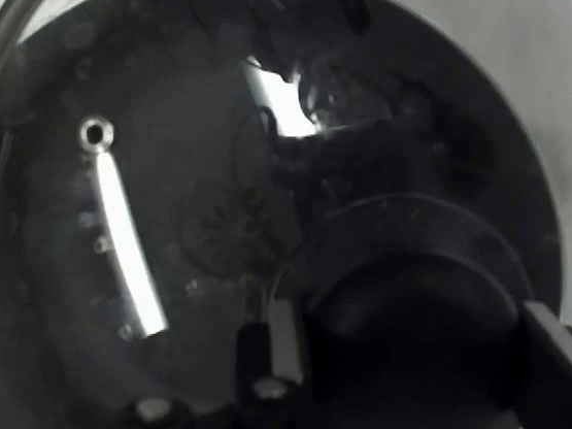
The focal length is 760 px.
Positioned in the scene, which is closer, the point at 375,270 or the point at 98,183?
the point at 375,270

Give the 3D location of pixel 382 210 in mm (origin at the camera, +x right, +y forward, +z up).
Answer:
(22, 171, 1)

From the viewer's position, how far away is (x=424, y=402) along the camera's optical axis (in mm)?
155

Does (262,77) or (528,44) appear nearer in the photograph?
(262,77)

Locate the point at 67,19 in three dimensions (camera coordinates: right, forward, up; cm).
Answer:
(-5.7, 20.0, 5.1)

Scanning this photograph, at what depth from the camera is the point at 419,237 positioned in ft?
0.53

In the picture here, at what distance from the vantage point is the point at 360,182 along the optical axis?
0.21m

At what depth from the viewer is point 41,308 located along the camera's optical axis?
0.690ft

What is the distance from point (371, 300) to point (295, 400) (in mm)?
36

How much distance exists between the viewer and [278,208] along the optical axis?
8.07 inches

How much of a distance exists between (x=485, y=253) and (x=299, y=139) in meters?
0.06

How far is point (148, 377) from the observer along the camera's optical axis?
0.682ft

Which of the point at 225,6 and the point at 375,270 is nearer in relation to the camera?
the point at 375,270

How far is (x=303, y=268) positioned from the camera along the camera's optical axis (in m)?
0.17

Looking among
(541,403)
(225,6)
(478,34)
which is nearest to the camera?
(541,403)

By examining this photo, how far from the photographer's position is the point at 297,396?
0.407 feet

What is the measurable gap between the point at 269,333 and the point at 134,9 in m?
0.10

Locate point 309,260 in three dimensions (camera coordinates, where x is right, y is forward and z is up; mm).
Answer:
(5, 168, -10)

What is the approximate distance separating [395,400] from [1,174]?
124 millimetres

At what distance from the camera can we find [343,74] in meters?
0.21

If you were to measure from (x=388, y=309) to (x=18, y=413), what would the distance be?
4.80 inches

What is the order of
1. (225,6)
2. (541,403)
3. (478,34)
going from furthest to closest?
1. (478,34)
2. (225,6)
3. (541,403)

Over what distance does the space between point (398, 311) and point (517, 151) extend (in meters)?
0.08
